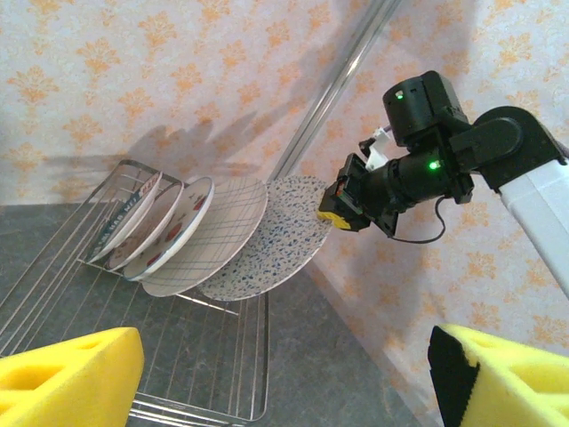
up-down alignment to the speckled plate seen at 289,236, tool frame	Down by 7 inches.
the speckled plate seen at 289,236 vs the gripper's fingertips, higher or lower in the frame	Higher.
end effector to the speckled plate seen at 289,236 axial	15 inches.
